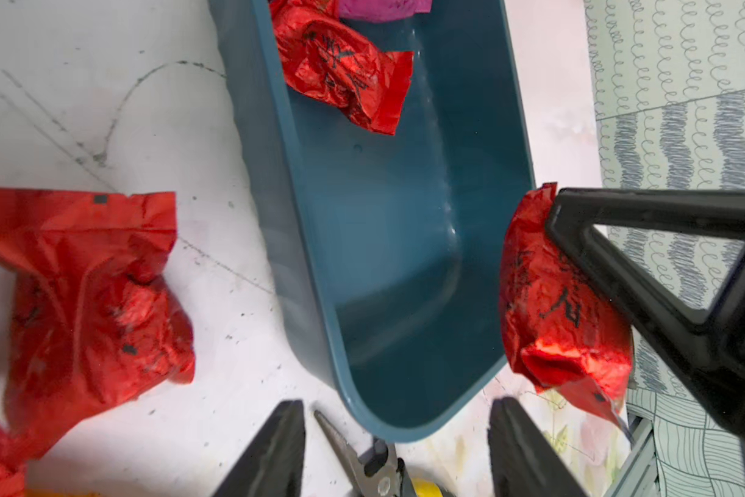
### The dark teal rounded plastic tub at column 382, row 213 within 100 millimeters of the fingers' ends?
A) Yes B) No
B)

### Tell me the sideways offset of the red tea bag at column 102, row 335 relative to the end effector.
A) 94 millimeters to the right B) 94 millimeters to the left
B)

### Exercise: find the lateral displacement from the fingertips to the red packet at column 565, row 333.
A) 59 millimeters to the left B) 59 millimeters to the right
B)

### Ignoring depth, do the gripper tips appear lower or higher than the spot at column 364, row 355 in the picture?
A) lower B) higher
A)

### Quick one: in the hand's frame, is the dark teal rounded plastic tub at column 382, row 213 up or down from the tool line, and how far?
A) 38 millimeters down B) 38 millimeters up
A)

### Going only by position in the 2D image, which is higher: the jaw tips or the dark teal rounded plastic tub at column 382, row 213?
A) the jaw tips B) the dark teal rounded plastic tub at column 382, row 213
B)

